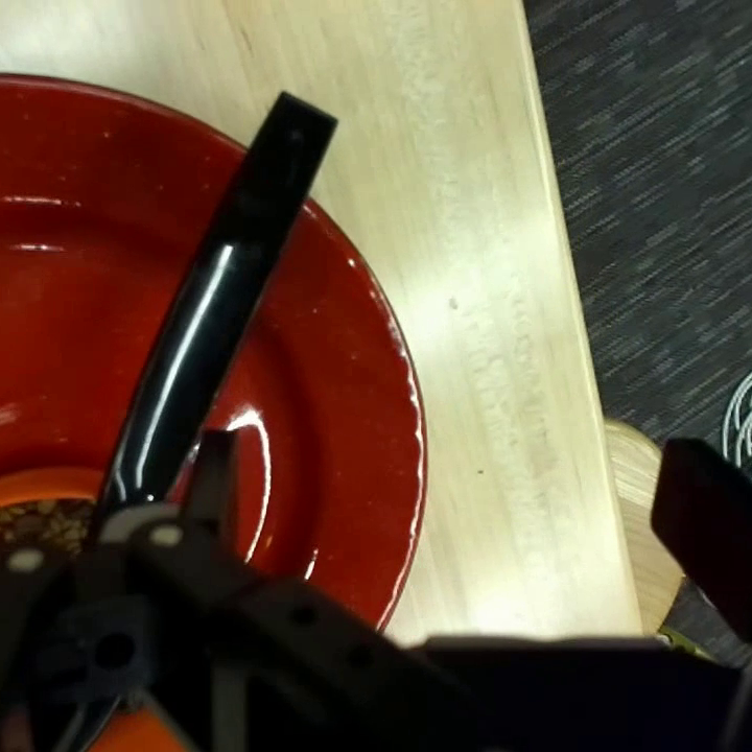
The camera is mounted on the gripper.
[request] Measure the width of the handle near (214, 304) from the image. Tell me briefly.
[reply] 1.9 cm
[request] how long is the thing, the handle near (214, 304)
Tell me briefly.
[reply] Roughly 11.0 cm.
